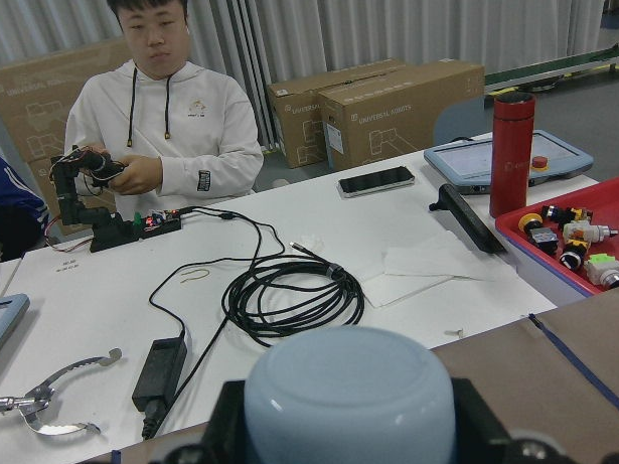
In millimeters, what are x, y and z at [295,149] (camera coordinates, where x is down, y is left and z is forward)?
(-532, 91, 3020)

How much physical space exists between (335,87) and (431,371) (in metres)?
2.917

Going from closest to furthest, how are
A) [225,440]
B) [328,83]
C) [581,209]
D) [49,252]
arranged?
[225,440], [581,209], [49,252], [328,83]

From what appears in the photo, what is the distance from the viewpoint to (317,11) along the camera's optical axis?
3.066 meters

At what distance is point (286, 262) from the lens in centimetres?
85.9

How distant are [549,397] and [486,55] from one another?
3593 mm

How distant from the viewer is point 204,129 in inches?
52.62

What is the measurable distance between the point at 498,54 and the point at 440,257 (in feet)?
10.854

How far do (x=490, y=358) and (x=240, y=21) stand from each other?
2937 mm

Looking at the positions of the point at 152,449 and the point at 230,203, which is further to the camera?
the point at 230,203

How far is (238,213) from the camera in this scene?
1044 mm

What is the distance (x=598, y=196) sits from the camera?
824mm

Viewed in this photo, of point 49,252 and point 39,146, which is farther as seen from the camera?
point 39,146

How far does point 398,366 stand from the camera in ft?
0.414

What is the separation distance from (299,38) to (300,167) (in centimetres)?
85.7

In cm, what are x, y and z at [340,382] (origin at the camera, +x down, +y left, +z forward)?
(3.8, -0.8, 11.9)

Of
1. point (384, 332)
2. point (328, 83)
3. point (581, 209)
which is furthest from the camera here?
point (328, 83)

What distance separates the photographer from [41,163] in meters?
2.562

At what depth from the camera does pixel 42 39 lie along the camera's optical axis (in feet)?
8.900

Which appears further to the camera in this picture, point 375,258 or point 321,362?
point 375,258

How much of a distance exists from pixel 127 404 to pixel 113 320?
0.205m

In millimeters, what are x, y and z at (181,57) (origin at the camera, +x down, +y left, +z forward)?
(-468, 343, 1260)

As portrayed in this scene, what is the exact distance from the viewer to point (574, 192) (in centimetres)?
83.0
